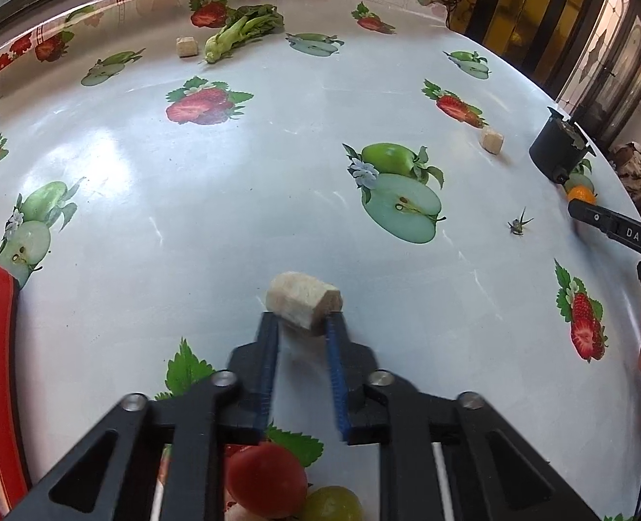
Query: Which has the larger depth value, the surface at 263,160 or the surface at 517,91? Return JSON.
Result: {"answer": "surface at 517,91"}
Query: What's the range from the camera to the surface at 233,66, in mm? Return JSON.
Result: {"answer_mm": 256}
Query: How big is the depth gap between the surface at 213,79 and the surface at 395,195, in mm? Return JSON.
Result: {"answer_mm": 46}
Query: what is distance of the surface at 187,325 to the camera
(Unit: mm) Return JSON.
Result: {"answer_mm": 132}
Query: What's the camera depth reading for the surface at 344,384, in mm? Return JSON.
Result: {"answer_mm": 78}
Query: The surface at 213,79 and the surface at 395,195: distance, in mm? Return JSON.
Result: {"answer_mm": 207}
